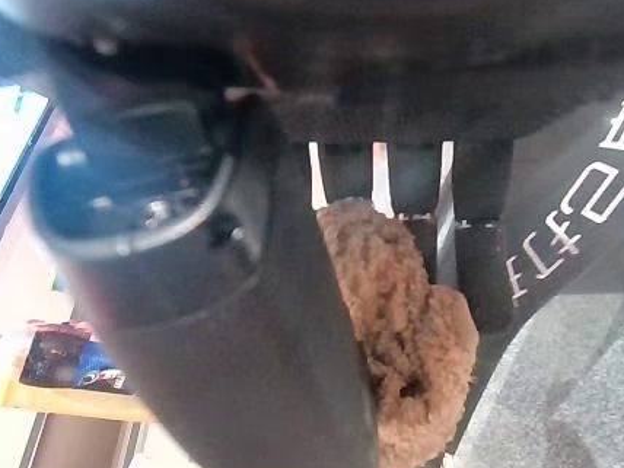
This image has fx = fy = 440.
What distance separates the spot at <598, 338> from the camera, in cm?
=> 47.6
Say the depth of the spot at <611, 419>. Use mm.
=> 431
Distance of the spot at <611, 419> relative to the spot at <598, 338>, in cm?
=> 9.2
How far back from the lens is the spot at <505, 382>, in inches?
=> 22.5
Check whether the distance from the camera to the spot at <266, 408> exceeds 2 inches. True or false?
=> True.
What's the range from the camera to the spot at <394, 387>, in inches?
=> 3.2
